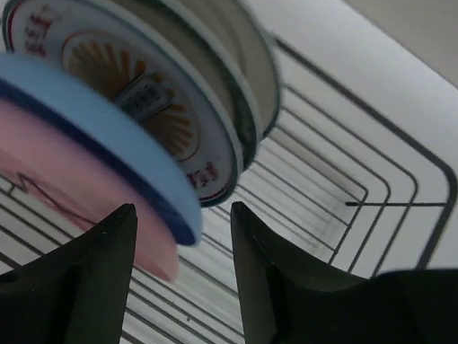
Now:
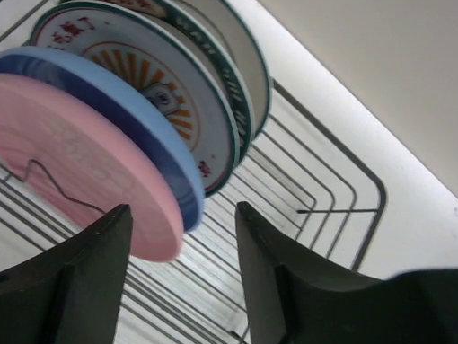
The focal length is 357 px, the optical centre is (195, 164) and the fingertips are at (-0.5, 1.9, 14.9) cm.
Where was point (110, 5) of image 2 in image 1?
out of view
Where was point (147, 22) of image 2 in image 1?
[101, 6]
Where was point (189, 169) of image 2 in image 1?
[175, 186]
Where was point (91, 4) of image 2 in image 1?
out of view
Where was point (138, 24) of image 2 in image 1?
[94, 9]
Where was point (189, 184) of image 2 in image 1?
[172, 206]
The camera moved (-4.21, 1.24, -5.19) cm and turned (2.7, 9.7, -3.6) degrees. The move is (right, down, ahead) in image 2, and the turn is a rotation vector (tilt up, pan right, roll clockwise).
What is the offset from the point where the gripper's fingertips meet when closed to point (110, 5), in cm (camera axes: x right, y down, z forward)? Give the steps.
Same point in image 1: out of view, so can't triangulate
Depth ≈ 22.1 cm
Right of the camera = (x - centre x) * depth / focal length = (110 - 195) * 22.1 / 357 = -5.3 cm
Down from the camera = (y - centre y) * depth / focal length = (5 - 164) * 22.1 / 357 = -9.8 cm
From the fingertips = (right, down, depth) - fingertips = (-5.3, -9.8, 22.1) - (-0.5, 1.9, 14.9) = (-4.8, -11.7, 7.2) cm
Is that point where the fingertips would close? no
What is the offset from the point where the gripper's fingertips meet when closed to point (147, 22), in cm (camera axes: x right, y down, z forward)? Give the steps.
Same point in image 1: (101, 6)
Lens distortion: small
With the camera's turn undone = (101, 6) rotated by (-2.7, -9.7, 3.6) degrees = (46, 9)
Parallax in x = 46 - 147 = -101 px
Pixels from centre = 46 - 195 = -149 px
Depth = (focal length * move right - pixels from centre * move ahead) / parallax = (357 * (-4.21) - (-149) * (-5.19)) / (-101) = (-1502.97 - 773.31) / (-101) = -2276.28 / (-101) = 22.5 cm
Right of the camera = (x - centre x) * depth / focal length = (147 - 195) * 22.5 / 357 = -3.0 cm
Down from the camera = (y - centre y) * depth / focal length = (22 - 164) * 22.5 / 357 = -8.9 cm
From the fingertips = (right, down, depth) - fingertips = (-3.0, -8.9, 22.5) - (-0.5, 1.9, 14.9) = (-2.5, -10.8, 7.6) cm
Is that point where the fingertips would close? no
